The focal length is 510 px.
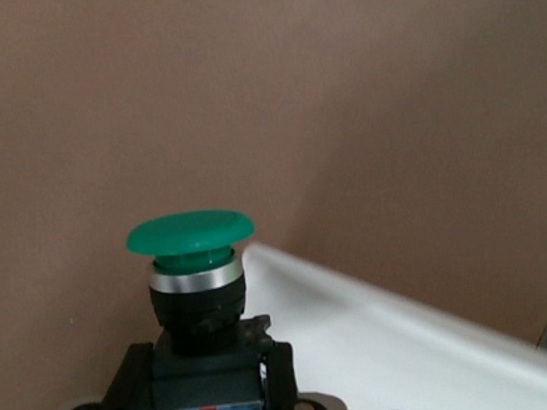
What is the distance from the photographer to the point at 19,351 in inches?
12.30

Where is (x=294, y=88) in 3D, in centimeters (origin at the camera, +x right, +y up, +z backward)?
(1.2, 6.8, -29.8)

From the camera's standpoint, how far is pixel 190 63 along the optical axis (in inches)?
11.52

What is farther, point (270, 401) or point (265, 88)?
point (265, 88)

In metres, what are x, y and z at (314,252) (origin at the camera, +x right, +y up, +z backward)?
(0.024, -0.028, -0.313)

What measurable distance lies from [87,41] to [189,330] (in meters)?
0.208

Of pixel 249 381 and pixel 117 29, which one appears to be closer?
pixel 249 381

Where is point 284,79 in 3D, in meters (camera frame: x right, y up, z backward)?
(0.006, 0.073, -0.297)

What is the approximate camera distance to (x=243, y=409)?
0.495ft

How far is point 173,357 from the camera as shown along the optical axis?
5.90 inches

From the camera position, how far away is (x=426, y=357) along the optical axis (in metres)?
0.319

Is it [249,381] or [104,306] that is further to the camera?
[104,306]

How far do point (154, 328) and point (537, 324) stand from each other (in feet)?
0.775

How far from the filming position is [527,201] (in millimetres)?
315

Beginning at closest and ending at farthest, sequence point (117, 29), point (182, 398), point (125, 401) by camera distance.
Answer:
point (125, 401)
point (182, 398)
point (117, 29)

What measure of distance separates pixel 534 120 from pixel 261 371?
9.58 inches

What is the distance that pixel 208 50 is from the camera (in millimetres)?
292

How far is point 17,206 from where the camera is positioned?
299 mm

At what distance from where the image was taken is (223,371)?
149 mm

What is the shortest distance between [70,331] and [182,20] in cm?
20.1

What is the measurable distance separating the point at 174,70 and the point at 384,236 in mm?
159

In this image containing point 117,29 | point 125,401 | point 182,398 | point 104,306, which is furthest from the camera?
point 104,306

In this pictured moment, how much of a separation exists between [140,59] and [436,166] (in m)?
0.186
